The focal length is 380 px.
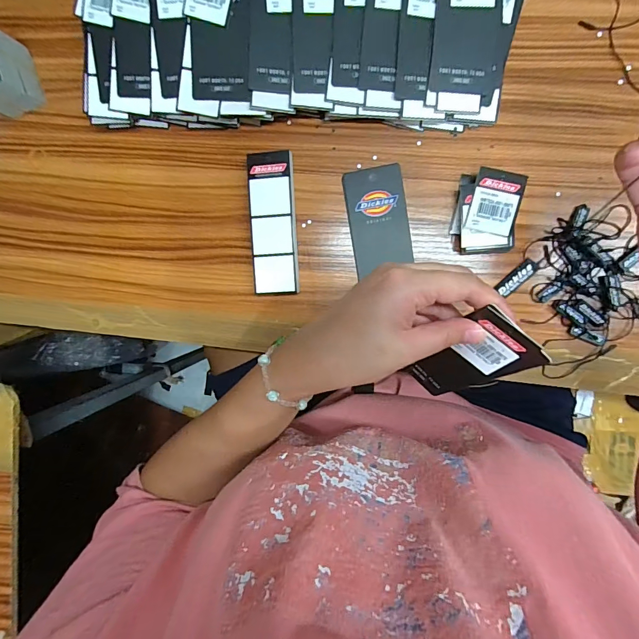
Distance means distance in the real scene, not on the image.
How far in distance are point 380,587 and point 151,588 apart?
116mm

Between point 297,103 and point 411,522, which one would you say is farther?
point 297,103

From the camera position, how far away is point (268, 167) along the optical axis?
324 mm

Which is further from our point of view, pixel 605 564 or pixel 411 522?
pixel 411 522

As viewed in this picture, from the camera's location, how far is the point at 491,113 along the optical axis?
12.20 inches

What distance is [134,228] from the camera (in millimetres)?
359

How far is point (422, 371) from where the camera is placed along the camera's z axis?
29.9 cm

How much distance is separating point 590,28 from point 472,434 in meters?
0.331

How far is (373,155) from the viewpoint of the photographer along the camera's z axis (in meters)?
0.327

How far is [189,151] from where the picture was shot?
0.348m

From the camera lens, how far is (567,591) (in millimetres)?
167

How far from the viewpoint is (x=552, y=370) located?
32.2 centimetres

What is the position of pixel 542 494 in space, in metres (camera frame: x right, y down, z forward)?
(0.124, 0.097, 0.212)

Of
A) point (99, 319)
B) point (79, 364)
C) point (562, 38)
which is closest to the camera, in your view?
point (562, 38)

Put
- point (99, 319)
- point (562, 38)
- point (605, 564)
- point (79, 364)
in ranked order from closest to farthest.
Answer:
point (605, 564) < point (562, 38) < point (99, 319) < point (79, 364)

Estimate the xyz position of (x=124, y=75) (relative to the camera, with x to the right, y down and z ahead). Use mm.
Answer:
(-163, -204, 320)

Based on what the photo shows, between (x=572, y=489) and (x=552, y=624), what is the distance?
0.083 metres

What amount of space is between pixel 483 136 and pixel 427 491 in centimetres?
27.9

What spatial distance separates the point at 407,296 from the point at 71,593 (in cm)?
25.7

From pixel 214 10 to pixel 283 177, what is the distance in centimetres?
13.7

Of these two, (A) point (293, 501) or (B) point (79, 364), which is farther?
(B) point (79, 364)

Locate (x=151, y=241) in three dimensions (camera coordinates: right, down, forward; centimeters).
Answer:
(-15.8, -7.3, 35.9)

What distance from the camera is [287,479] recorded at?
233mm
